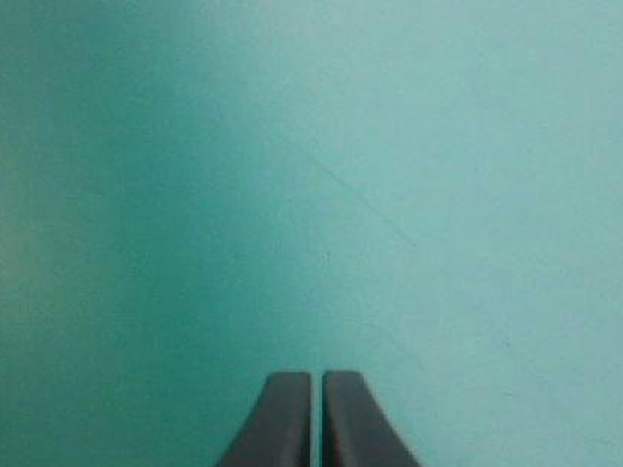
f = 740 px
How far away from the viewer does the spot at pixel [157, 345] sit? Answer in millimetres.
373 mm

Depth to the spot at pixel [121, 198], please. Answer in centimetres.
39.8 cm

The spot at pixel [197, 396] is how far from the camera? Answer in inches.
14.3 in

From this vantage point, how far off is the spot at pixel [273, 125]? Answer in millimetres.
403 mm

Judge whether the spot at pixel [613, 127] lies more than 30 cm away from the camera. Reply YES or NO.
YES

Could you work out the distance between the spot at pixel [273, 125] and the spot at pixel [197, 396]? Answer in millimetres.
148 mm

